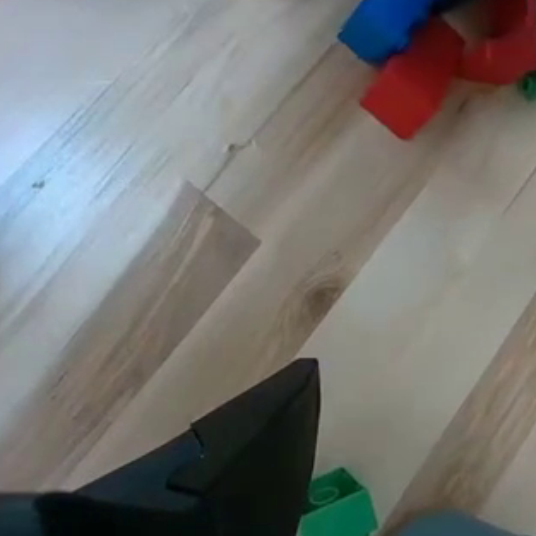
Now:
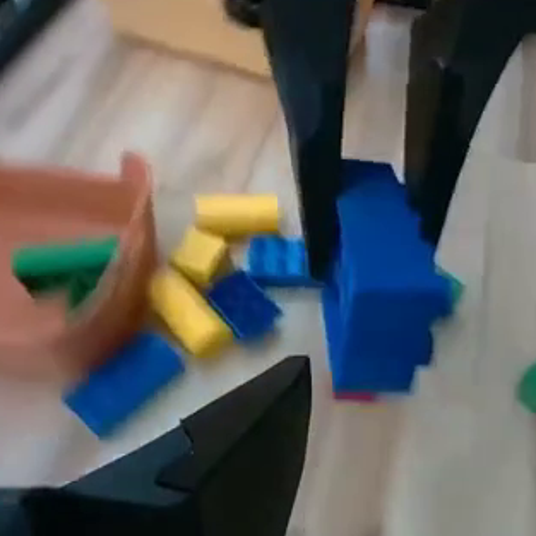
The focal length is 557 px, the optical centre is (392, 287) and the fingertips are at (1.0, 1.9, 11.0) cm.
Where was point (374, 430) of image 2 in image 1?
[389, 171]
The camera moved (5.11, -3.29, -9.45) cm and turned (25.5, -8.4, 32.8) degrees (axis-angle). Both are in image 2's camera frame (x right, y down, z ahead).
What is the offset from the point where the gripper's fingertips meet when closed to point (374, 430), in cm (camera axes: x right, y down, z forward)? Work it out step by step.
Same point in image 1: (389, 171)
Lens distortion: small
With the camera's turn undone = (389, 171) rotated by (-25.5, 8.4, -32.8) degrees = (476, 407)
Disparity in x = 476 - 374 = 102 px
Pixels from centre = 476 - 392 = 84 px
Depth = (focal length * move right - pixels from centre * move ahead) / disparity = (557 * 5.11 - 84 * (-9.45)) / 102 = (2846.27 - (-793.8)) / 102 = 3640.07 / 102 = 35.7 cm
Right of the camera = (x - centre x) * depth / focal length = (374 - 392) * 35.7 / 557 = -1.2 cm
Down from the camera = (y - centre y) * depth / focal length = (430 - 287) * 35.7 / 557 = 9.2 cm
From the fingertips = (right, down, depth) - fingertips = (-1.2, 9.2, 35.7) - (1.0, 1.9, 11.0) = (-2.2, 7.3, 24.7) cm
Would the fingertips close on that exact spot? no
